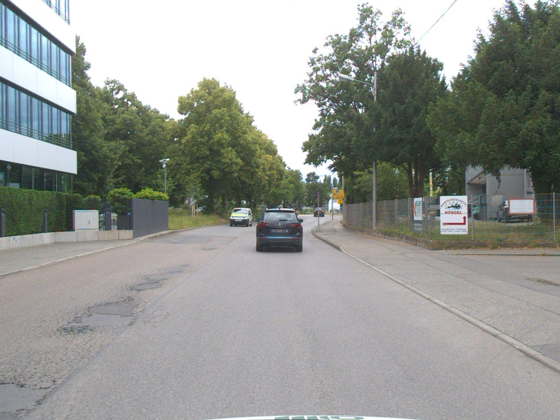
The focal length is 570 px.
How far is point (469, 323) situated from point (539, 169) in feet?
49.5

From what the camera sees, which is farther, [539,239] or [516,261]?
[539,239]

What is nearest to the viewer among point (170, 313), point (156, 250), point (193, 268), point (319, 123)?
point (170, 313)

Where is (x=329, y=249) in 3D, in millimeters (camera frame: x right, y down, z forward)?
(2093, 1607, 23889)

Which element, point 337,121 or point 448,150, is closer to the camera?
point 448,150

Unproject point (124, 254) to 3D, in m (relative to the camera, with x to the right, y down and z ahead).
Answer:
(-5.59, 1.54, 20.48)

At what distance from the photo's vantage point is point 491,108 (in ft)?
63.0

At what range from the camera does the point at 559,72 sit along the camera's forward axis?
19.2 meters

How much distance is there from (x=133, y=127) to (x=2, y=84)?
114ft

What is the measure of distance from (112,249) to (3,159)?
7.32 meters

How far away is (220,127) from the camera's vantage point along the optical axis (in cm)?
6060

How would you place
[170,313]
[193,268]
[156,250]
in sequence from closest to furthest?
1. [170,313]
2. [193,268]
3. [156,250]

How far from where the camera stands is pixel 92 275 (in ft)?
45.7

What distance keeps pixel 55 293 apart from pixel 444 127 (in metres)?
16.0

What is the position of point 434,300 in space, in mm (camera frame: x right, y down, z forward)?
(2709, 1507, 9859)

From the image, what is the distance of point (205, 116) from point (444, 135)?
147 feet

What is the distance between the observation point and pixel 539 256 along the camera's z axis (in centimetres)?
1647

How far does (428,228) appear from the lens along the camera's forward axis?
20591mm

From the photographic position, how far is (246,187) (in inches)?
2987

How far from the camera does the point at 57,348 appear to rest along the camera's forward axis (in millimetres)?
6415

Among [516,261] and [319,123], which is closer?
[516,261]

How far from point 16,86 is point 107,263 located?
13.8m

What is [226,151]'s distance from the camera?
59725mm
